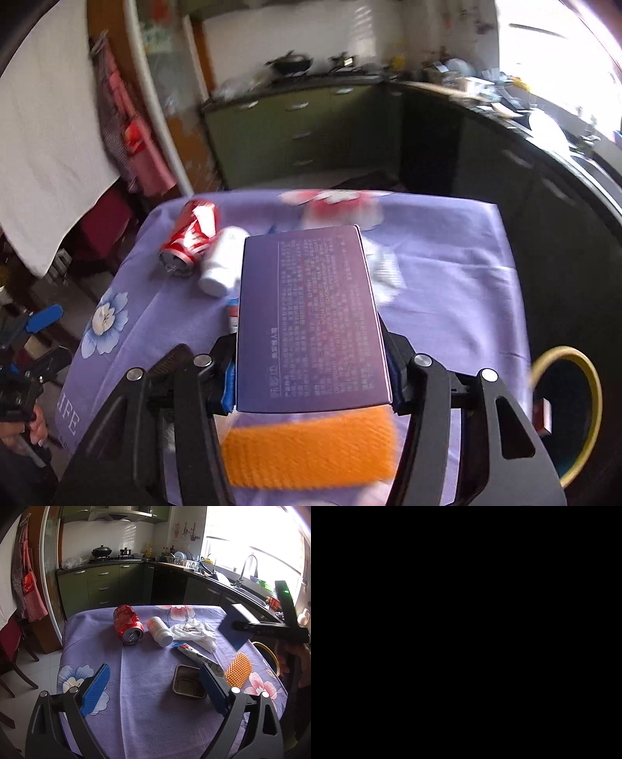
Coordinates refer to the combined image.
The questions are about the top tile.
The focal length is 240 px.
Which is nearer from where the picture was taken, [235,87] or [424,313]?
[424,313]

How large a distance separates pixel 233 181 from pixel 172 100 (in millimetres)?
855

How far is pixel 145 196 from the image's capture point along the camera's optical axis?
1136 millimetres

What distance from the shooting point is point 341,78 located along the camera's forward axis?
4.219 ft

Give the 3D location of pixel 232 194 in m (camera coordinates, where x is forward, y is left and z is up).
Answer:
(0.417, 0.140, 0.116)

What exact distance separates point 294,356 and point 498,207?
2.981 ft

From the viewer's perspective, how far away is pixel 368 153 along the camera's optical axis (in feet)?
5.415

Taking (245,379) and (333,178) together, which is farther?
(333,178)

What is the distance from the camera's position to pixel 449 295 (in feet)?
0.772

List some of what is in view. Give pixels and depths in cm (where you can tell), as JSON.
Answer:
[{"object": "yellow-rimmed trash bin", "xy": [567, 408]}, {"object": "purple box", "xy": [309, 319], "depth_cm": 7.8}]

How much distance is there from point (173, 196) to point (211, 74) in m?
1.243

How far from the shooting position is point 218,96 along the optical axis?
4.601 ft

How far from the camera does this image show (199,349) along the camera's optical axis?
234 millimetres

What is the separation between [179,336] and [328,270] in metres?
0.245

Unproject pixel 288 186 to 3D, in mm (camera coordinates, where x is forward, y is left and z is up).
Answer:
(1775, 150, 535)

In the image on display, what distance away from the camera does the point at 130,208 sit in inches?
44.78

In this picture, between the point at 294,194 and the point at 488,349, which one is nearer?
the point at 488,349

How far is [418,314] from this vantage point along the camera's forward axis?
229 mm
